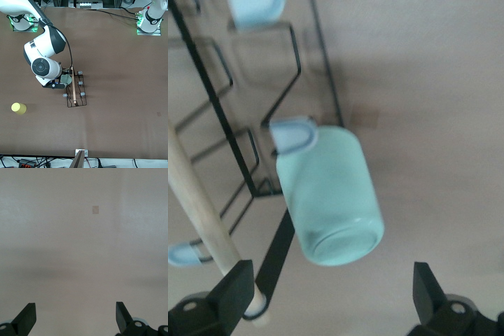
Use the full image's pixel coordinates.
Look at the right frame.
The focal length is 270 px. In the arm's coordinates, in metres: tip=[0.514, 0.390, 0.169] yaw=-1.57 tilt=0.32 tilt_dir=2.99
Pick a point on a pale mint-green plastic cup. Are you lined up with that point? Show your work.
Pale mint-green plastic cup: at (331, 195)
Going straight down, the gripper lands at: (340, 232)
Error right in the picture ~ -0.008 m
Error up in the picture ~ 0.020 m
Picture right, in the arm's axes = (cos(yaw), sin(yaw)) = (cos(-1.57), sin(-1.57)) = (0.001, -1.000)
Picture up, in the arm's axes = (-sin(yaw), cos(yaw)) = (1.000, 0.001)
Move = error right * picture right + error up * picture up = -0.008 * (0.001, -1.000) + 0.020 * (1.000, 0.001) = (0.020, 0.008) m
New position = tip + move = (0.514, 0.390) + (0.020, 0.008) = (0.534, 0.398) m
Length of the move = sqrt(0.020**2 + 0.008**2) = 0.022 m
Lined up (within 0.02 m)? 0.022 >= 0.02, so no
